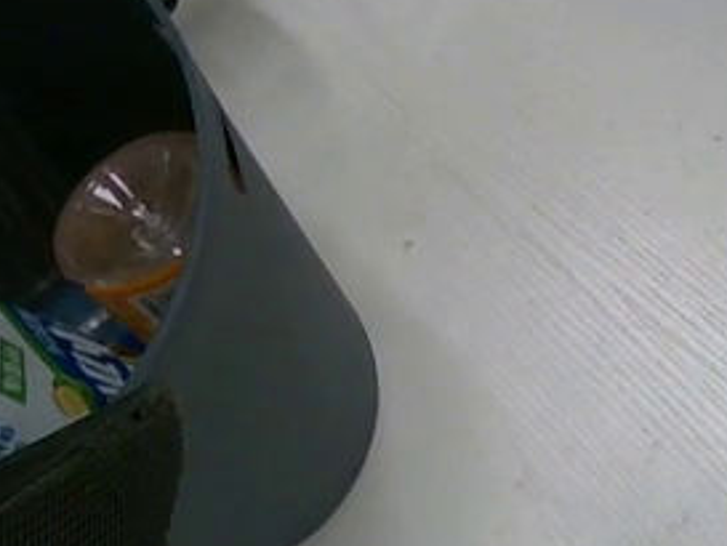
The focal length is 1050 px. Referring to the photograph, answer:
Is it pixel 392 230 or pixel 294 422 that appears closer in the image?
pixel 294 422

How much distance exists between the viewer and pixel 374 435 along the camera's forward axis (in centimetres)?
48.9

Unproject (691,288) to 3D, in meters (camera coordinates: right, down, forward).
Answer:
(0.153, 0.007, 0.473)

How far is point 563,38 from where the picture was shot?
0.532 meters

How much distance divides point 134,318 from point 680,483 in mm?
244

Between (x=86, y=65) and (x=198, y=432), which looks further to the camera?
(x=86, y=65)

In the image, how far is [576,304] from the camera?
484 millimetres

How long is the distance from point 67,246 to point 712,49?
32.7 centimetres

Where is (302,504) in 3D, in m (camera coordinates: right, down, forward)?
(-0.024, 0.094, 0.430)

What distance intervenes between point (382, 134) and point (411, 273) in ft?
0.255

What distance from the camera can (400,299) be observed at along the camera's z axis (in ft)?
1.665

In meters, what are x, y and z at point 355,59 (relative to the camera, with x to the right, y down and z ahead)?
(-0.003, -0.112, 0.558)

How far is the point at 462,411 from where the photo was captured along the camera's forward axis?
0.482m

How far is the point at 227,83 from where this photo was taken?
22.54 inches

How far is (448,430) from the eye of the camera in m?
0.480

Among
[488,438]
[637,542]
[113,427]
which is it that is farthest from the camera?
[488,438]

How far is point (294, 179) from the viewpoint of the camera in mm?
543

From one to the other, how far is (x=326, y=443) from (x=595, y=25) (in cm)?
26.2

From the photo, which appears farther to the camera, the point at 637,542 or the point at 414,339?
the point at 414,339

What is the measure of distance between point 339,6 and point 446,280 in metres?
0.170

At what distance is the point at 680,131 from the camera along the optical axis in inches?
19.66

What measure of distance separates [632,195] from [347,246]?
14.2cm

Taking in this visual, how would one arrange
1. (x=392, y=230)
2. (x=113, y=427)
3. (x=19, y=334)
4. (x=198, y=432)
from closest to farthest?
1. (x=113, y=427)
2. (x=198, y=432)
3. (x=19, y=334)
4. (x=392, y=230)
